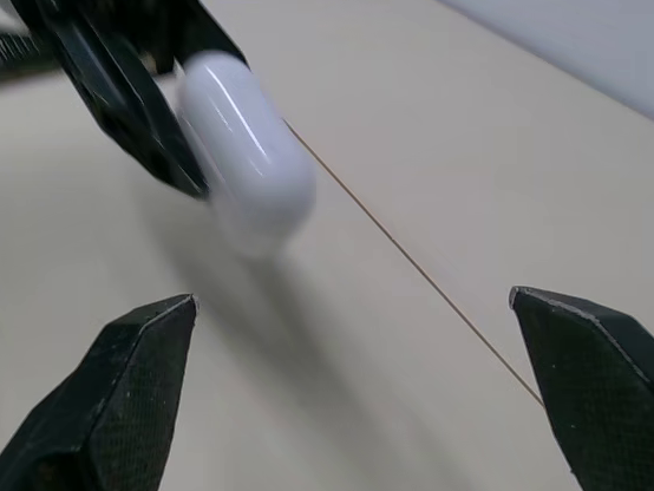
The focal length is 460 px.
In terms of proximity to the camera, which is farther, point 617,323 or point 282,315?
point 282,315

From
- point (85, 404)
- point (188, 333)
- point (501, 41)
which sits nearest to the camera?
point (85, 404)

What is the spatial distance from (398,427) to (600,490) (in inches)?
6.07

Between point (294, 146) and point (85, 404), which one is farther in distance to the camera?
point (294, 146)

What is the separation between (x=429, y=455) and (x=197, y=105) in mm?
177

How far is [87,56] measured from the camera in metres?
0.133

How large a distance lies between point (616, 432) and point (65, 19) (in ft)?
0.553

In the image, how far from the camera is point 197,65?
13.0cm

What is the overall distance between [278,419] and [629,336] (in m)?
0.170

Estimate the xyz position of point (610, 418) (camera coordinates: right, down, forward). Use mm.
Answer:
(44, 27, 69)

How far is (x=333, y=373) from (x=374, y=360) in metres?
0.025

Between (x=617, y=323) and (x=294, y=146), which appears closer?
(x=617, y=323)

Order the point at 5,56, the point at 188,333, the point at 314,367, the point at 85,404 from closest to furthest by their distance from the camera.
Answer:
the point at 85,404
the point at 188,333
the point at 5,56
the point at 314,367

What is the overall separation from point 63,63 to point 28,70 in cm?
2.4

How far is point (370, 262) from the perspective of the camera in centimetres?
30.3

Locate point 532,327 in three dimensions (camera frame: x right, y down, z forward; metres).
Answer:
(0.042, 0.017, 0.093)

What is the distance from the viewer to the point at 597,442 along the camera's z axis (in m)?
0.072

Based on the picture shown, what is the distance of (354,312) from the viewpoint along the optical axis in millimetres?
270

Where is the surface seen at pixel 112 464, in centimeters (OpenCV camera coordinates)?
(-2.9, 3.0, 6.0)

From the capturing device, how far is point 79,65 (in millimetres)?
132

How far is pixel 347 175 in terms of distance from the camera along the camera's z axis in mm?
368

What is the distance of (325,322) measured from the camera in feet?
0.856

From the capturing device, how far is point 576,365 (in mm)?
78
